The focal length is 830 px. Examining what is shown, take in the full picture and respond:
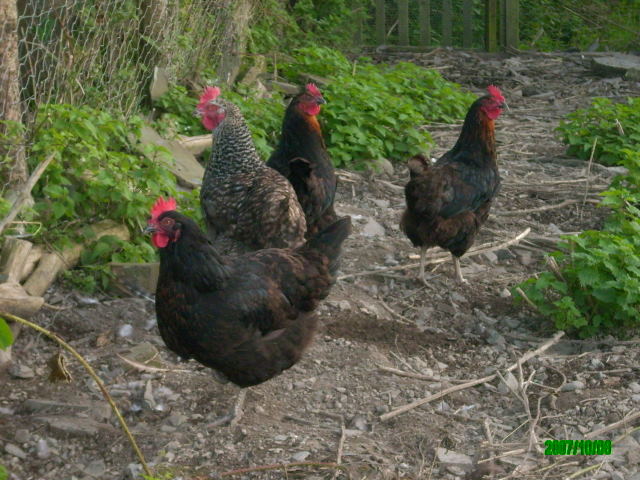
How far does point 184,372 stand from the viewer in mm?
4574

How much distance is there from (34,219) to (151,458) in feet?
6.14

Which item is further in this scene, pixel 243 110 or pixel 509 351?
pixel 243 110

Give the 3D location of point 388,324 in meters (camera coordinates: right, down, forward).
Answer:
(0.43, 0.53, 5.23)

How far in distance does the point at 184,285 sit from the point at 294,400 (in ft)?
3.26

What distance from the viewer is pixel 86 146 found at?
16.9 feet

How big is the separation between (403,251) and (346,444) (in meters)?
2.63

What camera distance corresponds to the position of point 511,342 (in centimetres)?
509

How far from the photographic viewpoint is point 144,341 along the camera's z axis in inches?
187

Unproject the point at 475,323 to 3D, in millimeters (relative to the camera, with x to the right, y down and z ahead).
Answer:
(992, 533, 5316)

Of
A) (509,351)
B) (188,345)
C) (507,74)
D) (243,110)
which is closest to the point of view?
(188,345)

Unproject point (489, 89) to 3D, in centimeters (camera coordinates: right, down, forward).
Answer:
(123, -110, 607)

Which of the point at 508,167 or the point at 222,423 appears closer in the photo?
the point at 222,423

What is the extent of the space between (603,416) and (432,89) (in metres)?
6.19

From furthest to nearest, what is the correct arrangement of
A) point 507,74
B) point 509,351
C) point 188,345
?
point 507,74 → point 509,351 → point 188,345

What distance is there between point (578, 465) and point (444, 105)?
6.03 meters

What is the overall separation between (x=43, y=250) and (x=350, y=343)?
6.26ft

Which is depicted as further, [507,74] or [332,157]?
[507,74]

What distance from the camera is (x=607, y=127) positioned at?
8102 millimetres

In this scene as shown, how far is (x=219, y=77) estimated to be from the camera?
8.63 metres

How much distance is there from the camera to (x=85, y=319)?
480cm

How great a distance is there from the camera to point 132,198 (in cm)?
514

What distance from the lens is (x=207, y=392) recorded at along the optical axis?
4.44 m
